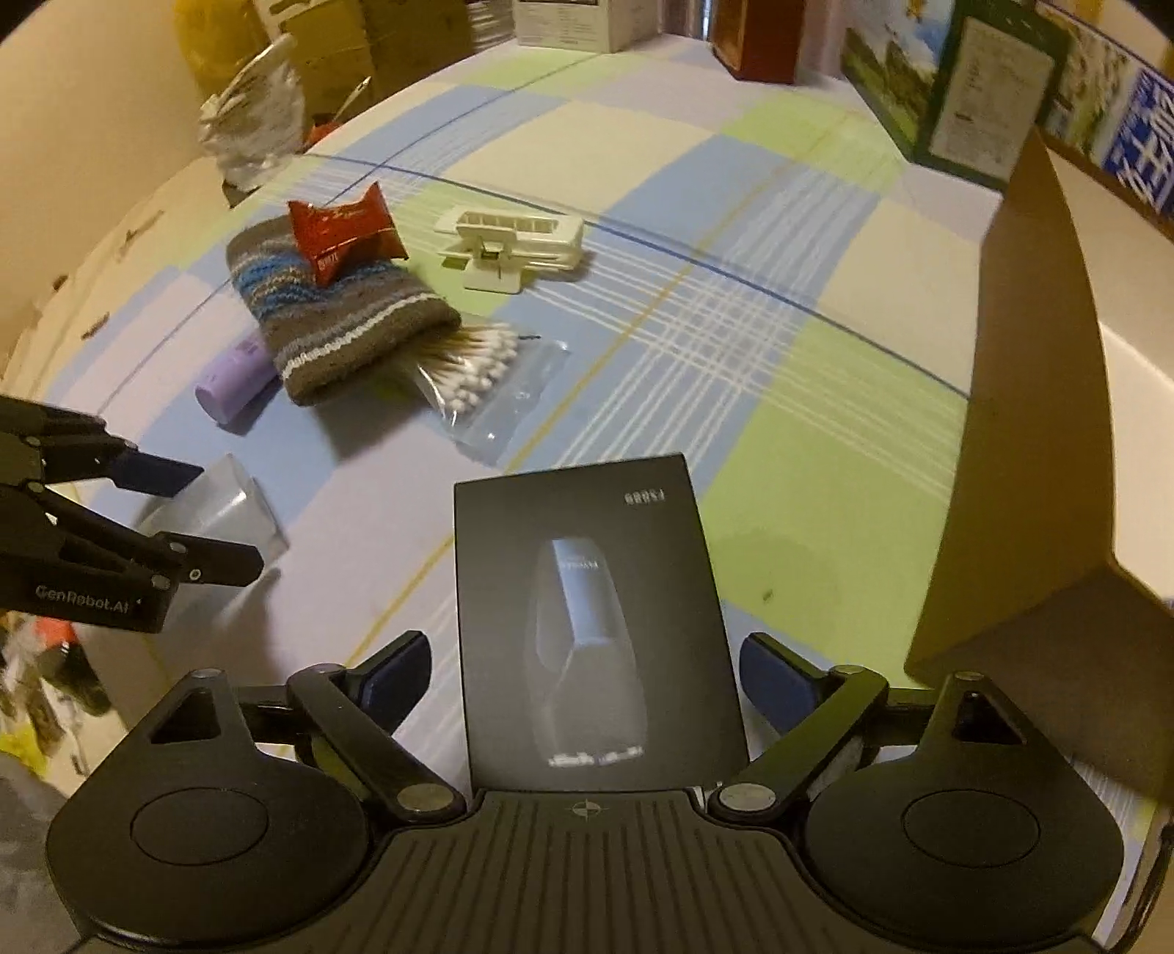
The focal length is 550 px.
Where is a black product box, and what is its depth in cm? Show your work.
Location: (596, 674)
Edge pixels: (460, 646), (721, 617)
Span in the image = √((721 - 460)² + (646 - 617)²) = 263 px
Physical span ≈ 6.9 cm
Distance from the camera = focal length × physical span / span in the image = 550 × 6.9 / 263 = 14.4 cm
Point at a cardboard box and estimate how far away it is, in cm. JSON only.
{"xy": [1054, 574], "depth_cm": 10.4}
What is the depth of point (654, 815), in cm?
5.5
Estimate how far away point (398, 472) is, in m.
0.23
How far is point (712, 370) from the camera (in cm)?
25.5
